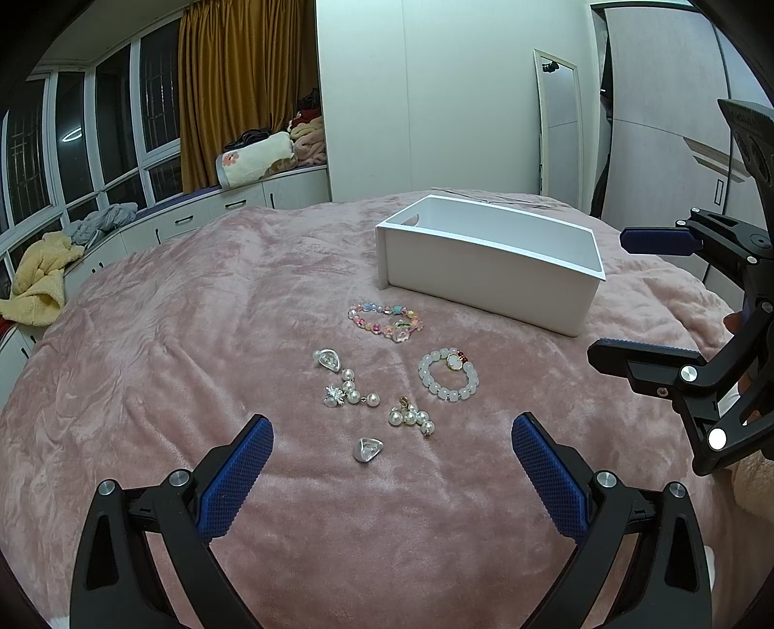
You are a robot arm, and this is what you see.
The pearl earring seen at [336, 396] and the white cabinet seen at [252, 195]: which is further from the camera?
It's the white cabinet.
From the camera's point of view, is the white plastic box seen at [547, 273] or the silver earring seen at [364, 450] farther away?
the white plastic box
